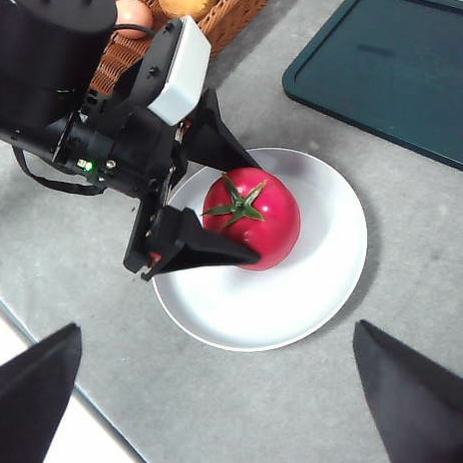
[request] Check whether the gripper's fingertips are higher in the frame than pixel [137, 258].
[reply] No.
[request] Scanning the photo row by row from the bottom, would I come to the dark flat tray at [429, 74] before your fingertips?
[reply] No.
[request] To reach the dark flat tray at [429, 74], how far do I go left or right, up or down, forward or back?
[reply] Right 19.2 cm, up 5.4 cm, forward 32.9 cm.
